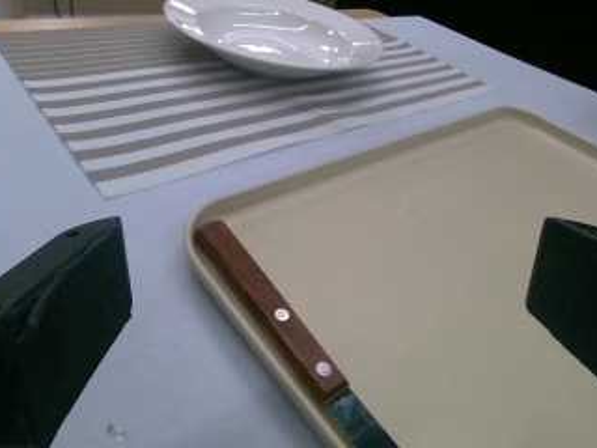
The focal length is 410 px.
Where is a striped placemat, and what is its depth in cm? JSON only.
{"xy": [161, 114], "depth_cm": 29.4}
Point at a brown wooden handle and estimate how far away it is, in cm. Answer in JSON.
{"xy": [319, 374], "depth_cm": 15.0}
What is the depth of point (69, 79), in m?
0.307
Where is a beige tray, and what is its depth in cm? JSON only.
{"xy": [388, 238], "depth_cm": 23.6}
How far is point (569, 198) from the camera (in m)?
0.312
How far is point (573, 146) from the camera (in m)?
0.375
